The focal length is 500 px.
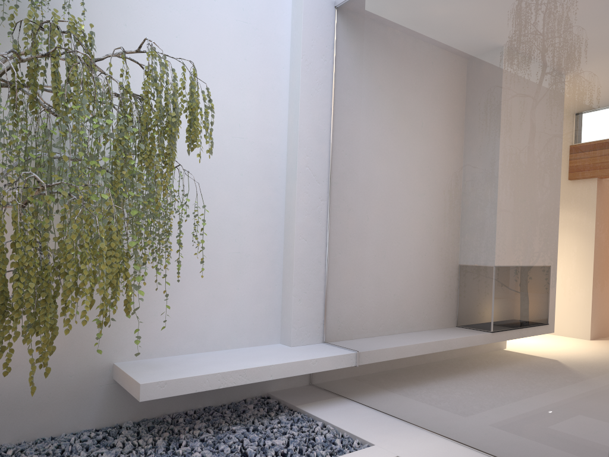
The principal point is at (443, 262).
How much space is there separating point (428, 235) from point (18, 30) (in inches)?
106

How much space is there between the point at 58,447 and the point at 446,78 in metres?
3.18

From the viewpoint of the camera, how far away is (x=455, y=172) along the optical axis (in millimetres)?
3100

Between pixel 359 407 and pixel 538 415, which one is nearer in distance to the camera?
pixel 538 415

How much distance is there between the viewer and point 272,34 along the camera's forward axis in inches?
156

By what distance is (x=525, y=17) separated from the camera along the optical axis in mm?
2731

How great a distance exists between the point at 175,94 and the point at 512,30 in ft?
5.83

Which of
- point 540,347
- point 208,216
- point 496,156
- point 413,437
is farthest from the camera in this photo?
point 208,216

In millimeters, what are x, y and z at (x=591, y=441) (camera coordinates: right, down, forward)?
(719, 863, 2405)

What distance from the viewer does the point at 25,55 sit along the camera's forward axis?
2038 mm

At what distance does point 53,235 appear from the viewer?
306 centimetres

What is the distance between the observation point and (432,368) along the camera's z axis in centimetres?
322

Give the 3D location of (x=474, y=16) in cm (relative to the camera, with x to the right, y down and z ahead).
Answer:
(15, -147, 300)

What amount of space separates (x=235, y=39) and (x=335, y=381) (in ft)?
9.05

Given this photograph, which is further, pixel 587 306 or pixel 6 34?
pixel 6 34

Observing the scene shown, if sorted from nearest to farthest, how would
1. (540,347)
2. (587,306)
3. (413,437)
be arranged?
1. (587,306)
2. (540,347)
3. (413,437)

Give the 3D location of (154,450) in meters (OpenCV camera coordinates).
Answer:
(-1.68, 1.10, 2.92)

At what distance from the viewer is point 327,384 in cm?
412

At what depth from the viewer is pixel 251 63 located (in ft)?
12.7

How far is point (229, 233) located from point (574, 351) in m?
2.72

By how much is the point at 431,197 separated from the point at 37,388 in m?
2.65

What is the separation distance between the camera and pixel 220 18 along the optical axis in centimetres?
369

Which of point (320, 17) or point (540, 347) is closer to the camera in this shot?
point (540, 347)
